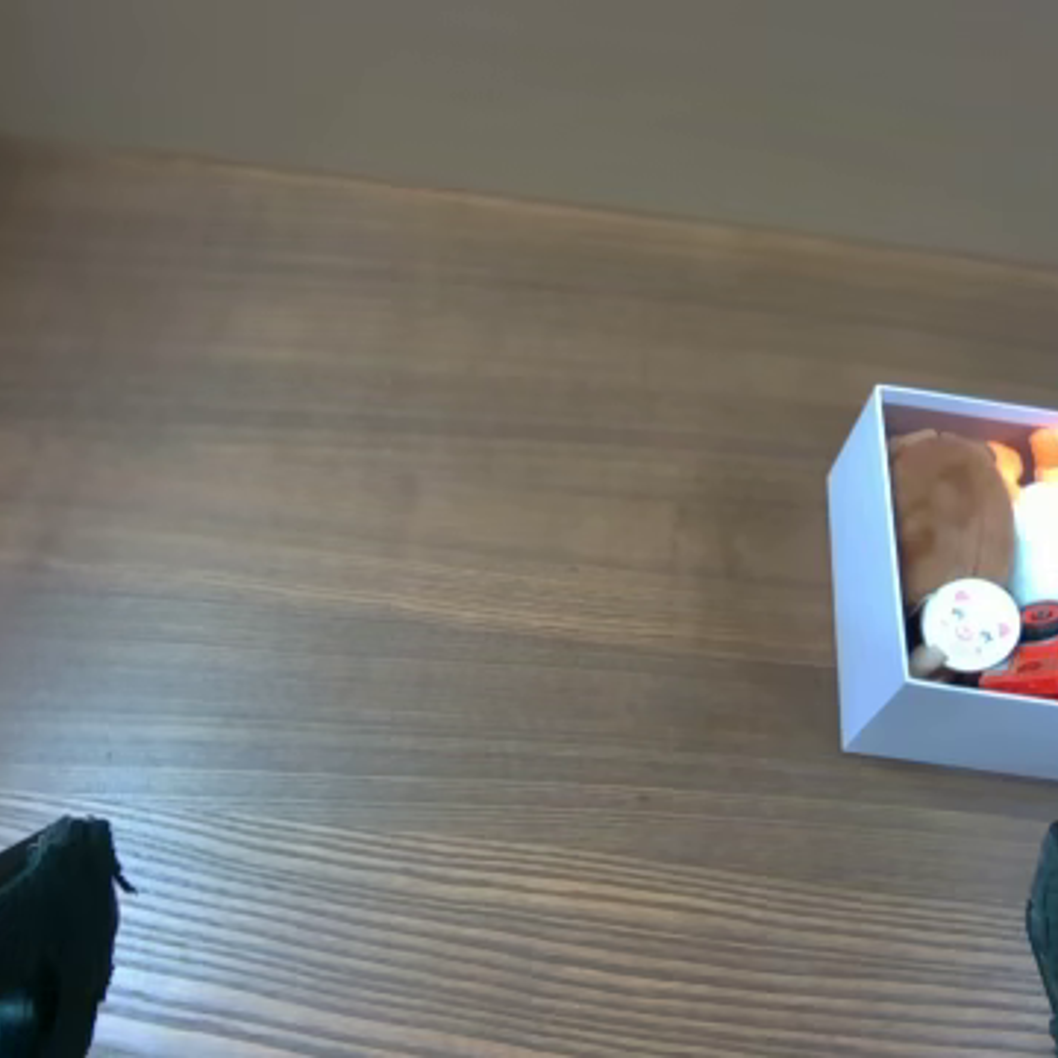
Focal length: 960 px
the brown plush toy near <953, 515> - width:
6 centimeters
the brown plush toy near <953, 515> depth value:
51 centimeters
